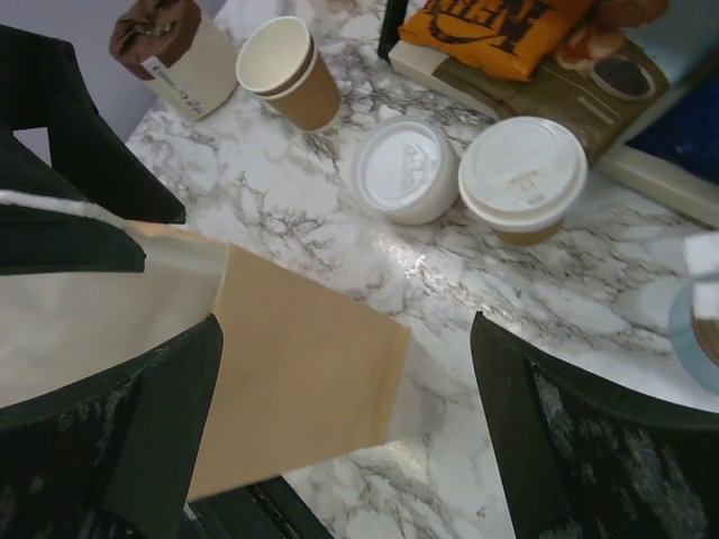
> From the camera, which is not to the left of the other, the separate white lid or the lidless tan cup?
the separate white lid
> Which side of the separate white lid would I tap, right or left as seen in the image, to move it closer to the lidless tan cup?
right
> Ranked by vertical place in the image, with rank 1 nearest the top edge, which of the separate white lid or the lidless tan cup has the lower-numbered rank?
the lidless tan cup
